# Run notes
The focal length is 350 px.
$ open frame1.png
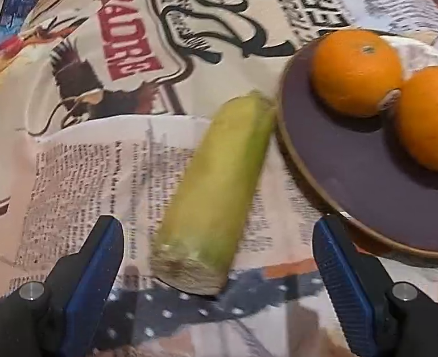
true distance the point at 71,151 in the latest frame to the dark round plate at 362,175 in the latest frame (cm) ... 17.6
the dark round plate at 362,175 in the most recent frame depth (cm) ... 19.8
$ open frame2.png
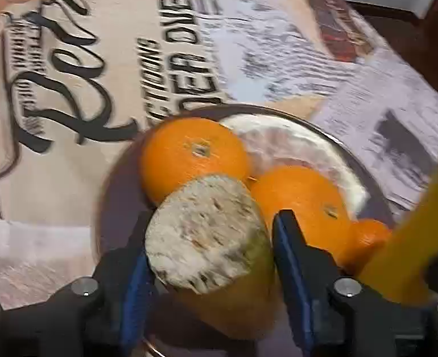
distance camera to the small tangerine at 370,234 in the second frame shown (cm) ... 19.1
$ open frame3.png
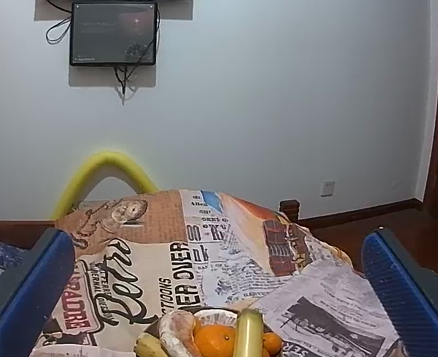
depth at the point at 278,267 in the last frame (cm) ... 69.7
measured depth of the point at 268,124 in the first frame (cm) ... 19.3
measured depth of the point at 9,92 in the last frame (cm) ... 139.9
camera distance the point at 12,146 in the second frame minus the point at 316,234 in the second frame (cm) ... 4.3
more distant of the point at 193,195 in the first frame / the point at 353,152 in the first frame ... point at 353,152 in the first frame
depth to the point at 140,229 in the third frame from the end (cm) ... 16.9
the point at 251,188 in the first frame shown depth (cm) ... 17.3
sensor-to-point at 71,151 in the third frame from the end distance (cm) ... 20.0
